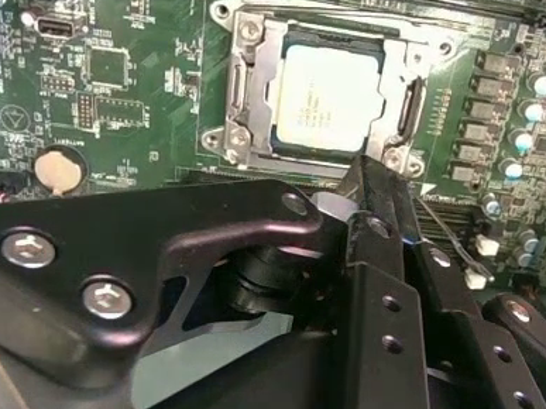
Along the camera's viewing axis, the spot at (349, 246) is 11 centimetres out.
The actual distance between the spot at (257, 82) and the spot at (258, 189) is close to 14 centimetres.
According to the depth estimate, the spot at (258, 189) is 11 centimetres from the camera.
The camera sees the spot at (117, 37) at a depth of 24 centimetres.
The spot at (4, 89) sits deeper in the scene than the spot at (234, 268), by 15 centimetres.
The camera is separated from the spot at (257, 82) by 24 centimetres.
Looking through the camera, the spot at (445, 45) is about 23 centimetres away.
